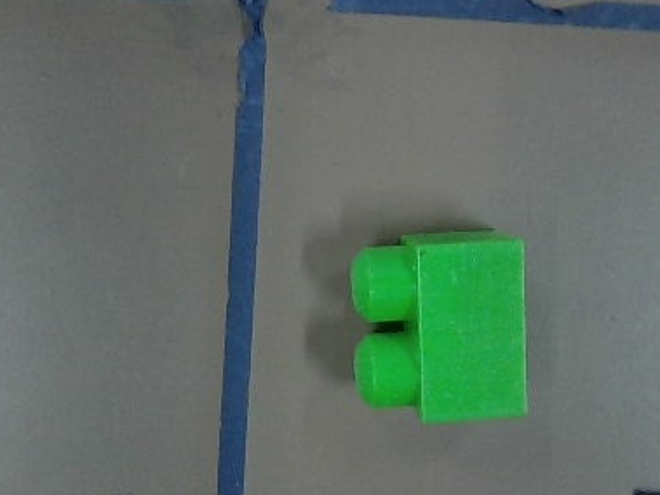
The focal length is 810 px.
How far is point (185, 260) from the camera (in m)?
0.30
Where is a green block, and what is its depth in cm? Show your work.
Position in the image: (448, 286)
Endpoints: (437, 234), (442, 421)
Span in the image = sqrt((442 - 437)^2 + (421 - 234)^2) = 187 px
True span ≈ 6.4 cm
Distance from the camera = focal length * true span / span in the image = 810 * 6.4 / 187 = 27.7 cm
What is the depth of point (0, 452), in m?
0.31
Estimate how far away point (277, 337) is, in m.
0.31
